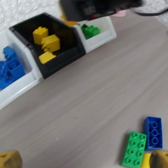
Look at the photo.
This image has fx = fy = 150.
The depth at the green brick near (133,150) is 22 centimeters.
The lateral move that lines the hand up with the green brick near (133,150) is 8 centimeters to the right.
